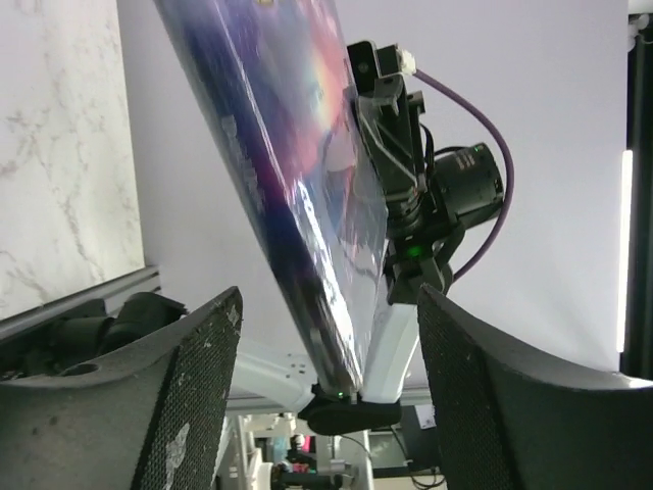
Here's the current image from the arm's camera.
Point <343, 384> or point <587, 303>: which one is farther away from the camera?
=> point <587, 303>
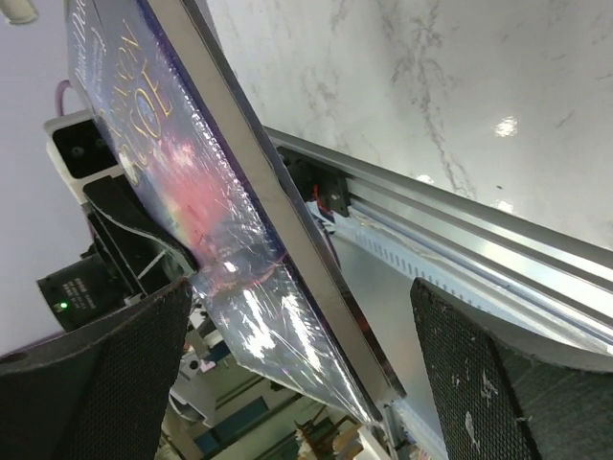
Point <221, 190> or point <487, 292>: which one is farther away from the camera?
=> point <487, 292>
